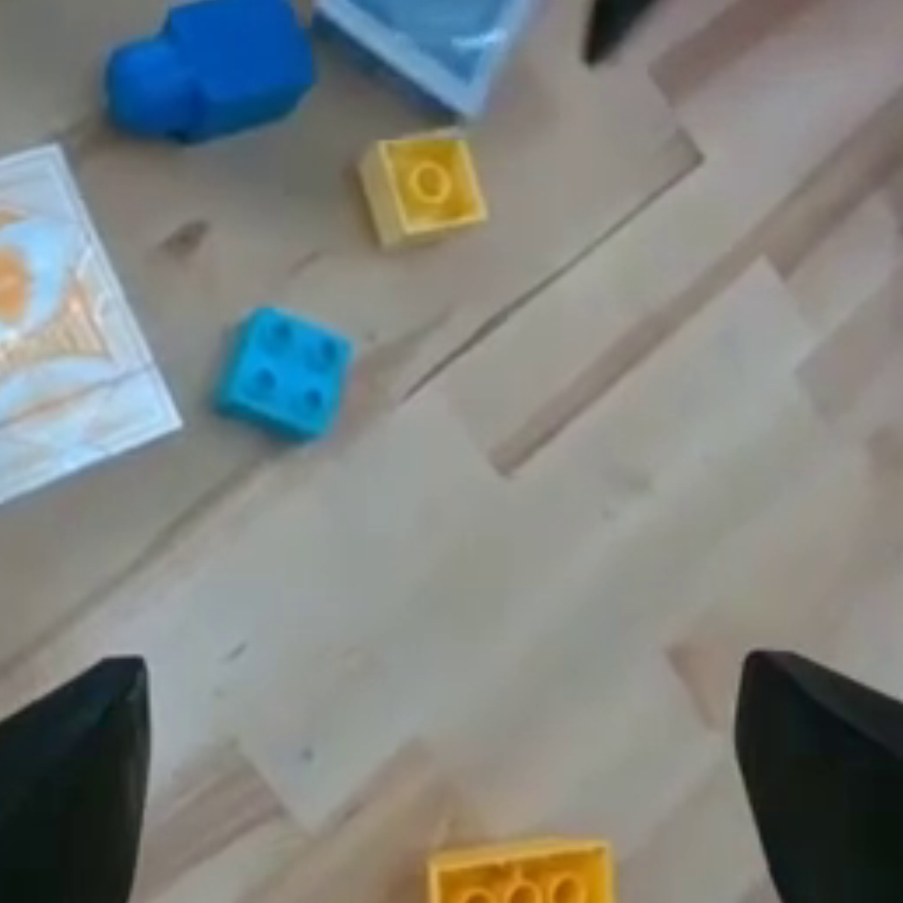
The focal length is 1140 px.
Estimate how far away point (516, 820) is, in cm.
38.2
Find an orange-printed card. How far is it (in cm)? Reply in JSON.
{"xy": [26, 351], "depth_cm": 31.9}
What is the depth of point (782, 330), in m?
0.449
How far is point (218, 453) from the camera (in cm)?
35.7
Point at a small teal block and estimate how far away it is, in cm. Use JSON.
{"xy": [281, 386], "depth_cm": 34.5}
